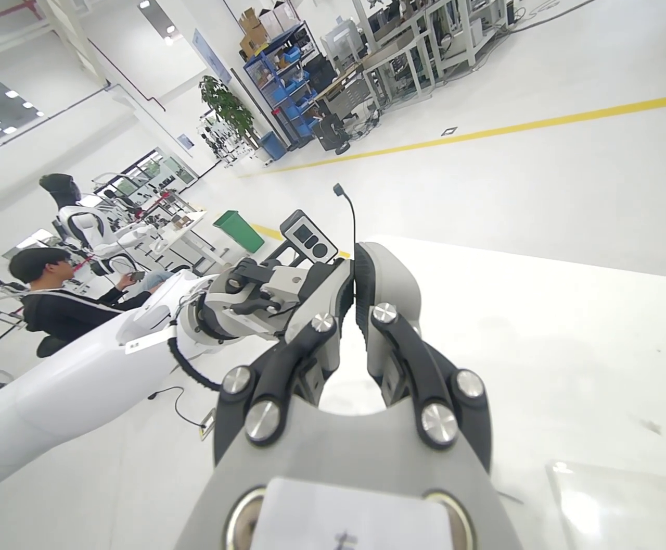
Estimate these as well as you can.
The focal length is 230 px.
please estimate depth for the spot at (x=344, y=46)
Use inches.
131 inches.

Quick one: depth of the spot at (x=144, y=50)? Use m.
4.73 meters.

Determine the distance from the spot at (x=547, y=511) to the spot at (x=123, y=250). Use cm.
284 centimeters.

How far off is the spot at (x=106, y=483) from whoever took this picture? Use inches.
56 inches.

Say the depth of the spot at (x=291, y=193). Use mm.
3304 millimeters.

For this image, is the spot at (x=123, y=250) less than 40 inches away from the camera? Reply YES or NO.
NO.

